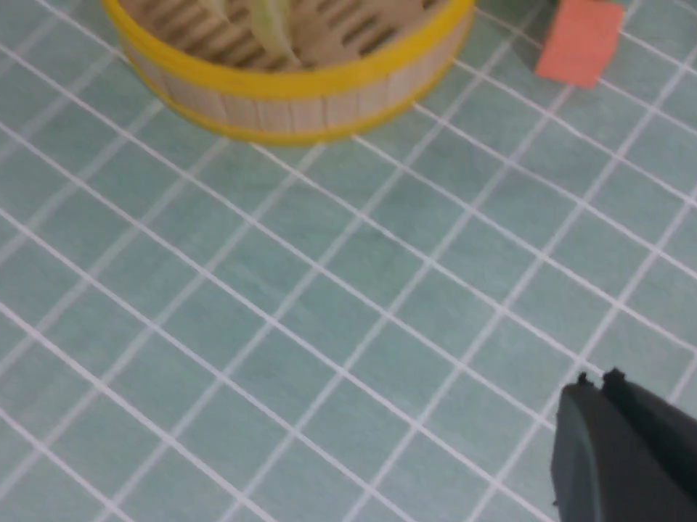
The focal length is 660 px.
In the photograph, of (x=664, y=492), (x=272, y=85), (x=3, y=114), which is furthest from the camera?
(x=3, y=114)

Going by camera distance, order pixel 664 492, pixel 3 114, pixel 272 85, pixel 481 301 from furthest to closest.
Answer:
1. pixel 3 114
2. pixel 481 301
3. pixel 272 85
4. pixel 664 492

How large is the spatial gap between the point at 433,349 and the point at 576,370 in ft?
0.250

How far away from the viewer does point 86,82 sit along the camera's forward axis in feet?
1.339

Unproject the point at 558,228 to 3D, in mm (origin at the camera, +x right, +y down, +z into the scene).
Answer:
(120, -19, 379)

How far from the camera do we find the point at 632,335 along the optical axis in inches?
14.11

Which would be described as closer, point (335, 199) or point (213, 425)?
point (213, 425)

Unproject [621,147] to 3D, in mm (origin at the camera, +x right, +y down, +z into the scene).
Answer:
(163, -68, 398)

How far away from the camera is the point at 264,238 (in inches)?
14.70

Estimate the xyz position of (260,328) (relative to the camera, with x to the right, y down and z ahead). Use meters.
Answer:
(-0.048, 0.037, 0.354)

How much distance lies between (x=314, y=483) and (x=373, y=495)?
3.0cm

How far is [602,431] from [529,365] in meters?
0.267

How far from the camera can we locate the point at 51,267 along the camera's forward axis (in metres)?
0.364

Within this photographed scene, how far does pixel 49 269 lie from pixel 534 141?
289 mm

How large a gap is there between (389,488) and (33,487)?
0.575 feet

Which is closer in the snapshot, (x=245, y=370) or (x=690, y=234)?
(x=245, y=370)

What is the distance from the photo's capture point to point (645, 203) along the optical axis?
385 mm

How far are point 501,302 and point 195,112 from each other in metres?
0.205

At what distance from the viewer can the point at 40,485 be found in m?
0.322

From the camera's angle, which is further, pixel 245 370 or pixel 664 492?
pixel 245 370

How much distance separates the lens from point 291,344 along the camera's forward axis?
0.351 meters

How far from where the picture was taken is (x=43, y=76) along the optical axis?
410 millimetres

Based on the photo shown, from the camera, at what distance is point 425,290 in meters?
0.364
